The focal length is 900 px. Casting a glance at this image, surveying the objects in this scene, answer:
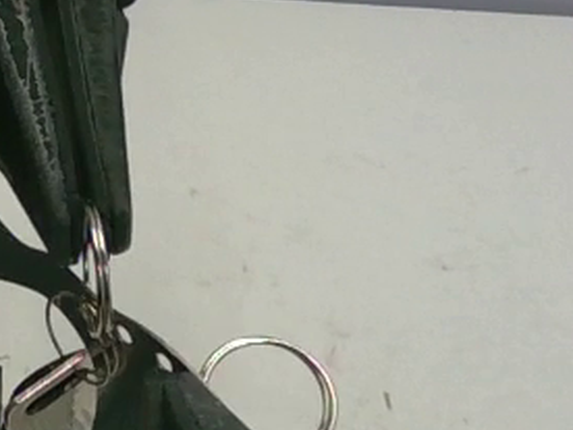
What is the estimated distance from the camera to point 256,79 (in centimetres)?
74.2

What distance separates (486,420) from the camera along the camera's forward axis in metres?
0.593

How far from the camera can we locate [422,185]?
715 millimetres

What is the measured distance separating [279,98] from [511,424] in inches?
11.80

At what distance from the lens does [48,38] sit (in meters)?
0.150

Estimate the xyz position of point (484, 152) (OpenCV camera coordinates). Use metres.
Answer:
(0.149, -0.047, 0.760)

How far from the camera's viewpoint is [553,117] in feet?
2.668

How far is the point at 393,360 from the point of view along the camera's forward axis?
602mm

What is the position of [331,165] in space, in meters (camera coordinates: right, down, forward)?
(0.029, -0.036, 0.703)

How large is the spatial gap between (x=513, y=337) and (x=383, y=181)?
147 millimetres

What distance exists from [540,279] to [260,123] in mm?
230

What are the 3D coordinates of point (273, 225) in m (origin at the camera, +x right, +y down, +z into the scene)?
(-0.012, 0.008, 0.647)

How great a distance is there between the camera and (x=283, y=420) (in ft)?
1.795

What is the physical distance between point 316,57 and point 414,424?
33.5 cm

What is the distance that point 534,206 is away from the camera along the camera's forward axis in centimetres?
73.5

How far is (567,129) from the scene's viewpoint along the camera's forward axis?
0.808 meters

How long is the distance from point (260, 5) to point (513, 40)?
0.753ft

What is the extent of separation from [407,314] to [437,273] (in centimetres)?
4.7
